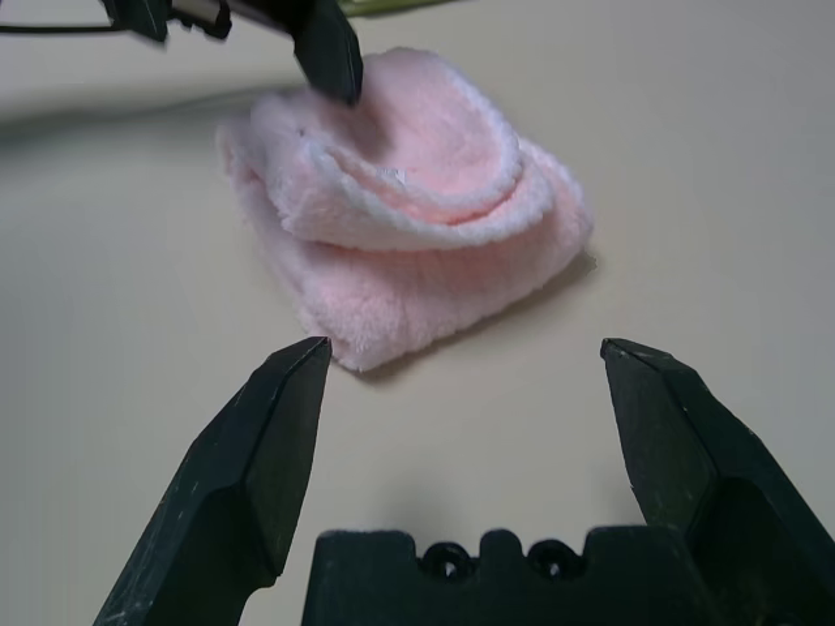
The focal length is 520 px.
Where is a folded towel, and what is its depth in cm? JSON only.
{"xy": [405, 234], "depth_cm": 18.7}
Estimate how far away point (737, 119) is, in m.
0.342
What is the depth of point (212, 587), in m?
0.073
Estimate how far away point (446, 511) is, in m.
0.164
